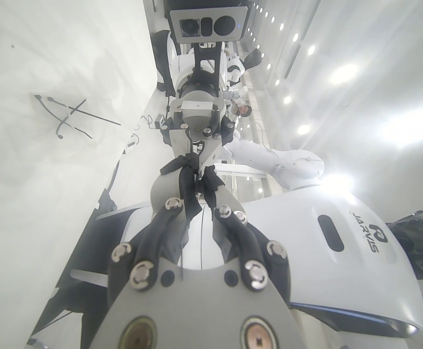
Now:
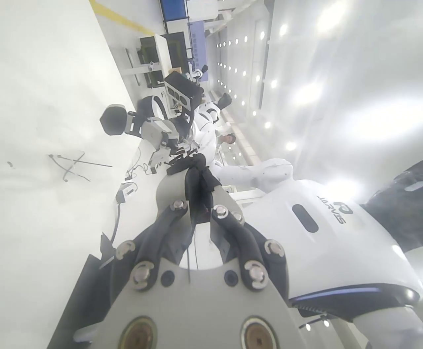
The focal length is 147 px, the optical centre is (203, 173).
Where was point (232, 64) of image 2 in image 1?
[270, 9]
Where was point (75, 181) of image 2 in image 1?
[72, 138]
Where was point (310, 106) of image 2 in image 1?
[342, 88]
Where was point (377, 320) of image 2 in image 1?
[368, 341]
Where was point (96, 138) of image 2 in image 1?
[101, 81]
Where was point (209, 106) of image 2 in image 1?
[234, 61]
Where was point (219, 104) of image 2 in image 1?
[246, 62]
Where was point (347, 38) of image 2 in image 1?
out of view
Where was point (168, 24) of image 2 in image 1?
out of view
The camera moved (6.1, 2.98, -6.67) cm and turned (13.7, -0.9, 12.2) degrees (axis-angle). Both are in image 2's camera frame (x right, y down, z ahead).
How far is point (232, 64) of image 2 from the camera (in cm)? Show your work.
Same point in image 1: (270, 9)
Lens distortion: small
Corrected for the turn = (270, 9) rotated by (-13.7, 0.9, -12.2) degrees = (233, 64)
Disparity in x = 233 - 232 = 1 px, too small to triangulate
Estimated depth: about 587.0 cm
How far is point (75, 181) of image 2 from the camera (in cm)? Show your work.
Same point in image 1: (72, 138)
Lens distortion: small
Corrected for the turn = (72, 138) rotated by (-13.7, 0.9, -12.2) degrees = (76, 201)
Disparity in y = 201 - 181 = 20 px
Pixels from centre = 201 - 173 = 28 px
Depth = (focal length * move down - pixels from centre * move ahead) / disparity = (147 * 2.98 - 28 * (-6.67)) / 20 = (438.06 - (-186.76)) / 20 = 624.82 / 20 = 31.2 cm
